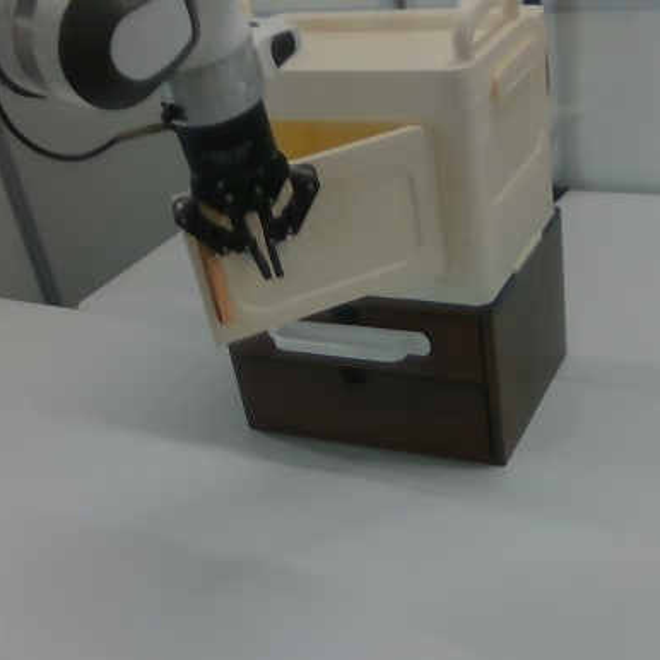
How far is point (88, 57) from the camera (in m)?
0.675
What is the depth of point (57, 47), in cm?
67.3
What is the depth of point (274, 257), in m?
0.938
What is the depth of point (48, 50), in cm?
67.8
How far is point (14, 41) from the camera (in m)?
0.695
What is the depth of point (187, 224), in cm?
89.4
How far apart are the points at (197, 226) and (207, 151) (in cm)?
8.7
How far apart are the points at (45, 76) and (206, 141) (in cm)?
15.0
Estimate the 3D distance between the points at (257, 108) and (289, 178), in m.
0.077
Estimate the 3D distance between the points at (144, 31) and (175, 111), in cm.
11.1
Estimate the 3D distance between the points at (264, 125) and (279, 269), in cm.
14.8
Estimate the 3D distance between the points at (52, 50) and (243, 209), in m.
0.247
